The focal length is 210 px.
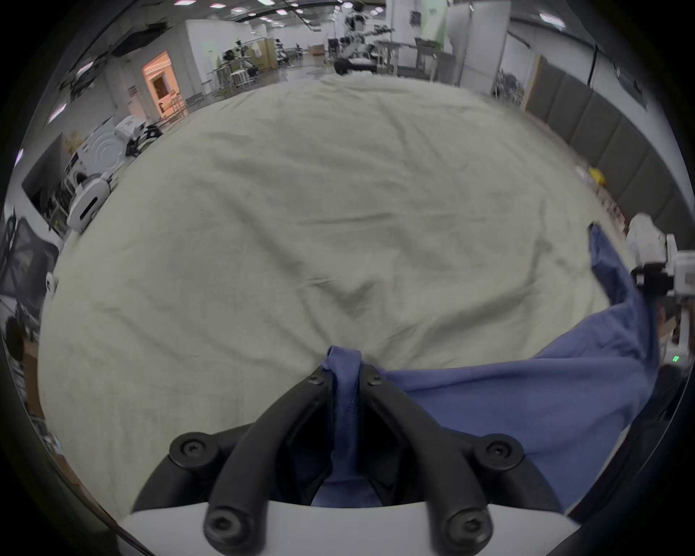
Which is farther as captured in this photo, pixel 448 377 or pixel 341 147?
pixel 341 147

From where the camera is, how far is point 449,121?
26.2 centimetres

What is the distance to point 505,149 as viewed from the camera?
0.766ft

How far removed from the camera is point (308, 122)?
24.5 centimetres

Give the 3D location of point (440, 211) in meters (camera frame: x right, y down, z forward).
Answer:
(0.077, -0.056, 0.155)

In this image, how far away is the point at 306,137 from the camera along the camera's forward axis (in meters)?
0.22

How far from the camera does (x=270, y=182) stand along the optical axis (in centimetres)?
17.4

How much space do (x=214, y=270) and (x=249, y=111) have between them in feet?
1.36

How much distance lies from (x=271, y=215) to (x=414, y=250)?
0.373 feet

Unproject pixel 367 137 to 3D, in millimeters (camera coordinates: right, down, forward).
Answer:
(23, -174, 213)

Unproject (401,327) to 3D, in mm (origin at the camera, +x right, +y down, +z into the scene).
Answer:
(31, 29, 114)

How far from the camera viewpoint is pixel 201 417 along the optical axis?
86mm

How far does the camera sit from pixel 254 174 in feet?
0.60

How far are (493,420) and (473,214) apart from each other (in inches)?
6.42

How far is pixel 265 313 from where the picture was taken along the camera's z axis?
118 millimetres

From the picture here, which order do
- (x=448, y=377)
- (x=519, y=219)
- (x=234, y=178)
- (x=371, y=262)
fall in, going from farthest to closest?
1. (x=234, y=178)
2. (x=519, y=219)
3. (x=371, y=262)
4. (x=448, y=377)

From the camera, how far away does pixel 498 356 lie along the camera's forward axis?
104mm

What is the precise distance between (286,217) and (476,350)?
0.542 feet

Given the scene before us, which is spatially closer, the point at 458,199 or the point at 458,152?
the point at 458,199

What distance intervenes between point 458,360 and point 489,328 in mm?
33

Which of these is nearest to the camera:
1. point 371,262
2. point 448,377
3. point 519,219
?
point 448,377

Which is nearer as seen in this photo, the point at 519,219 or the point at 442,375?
the point at 442,375

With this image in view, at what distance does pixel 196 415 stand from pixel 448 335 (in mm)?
167
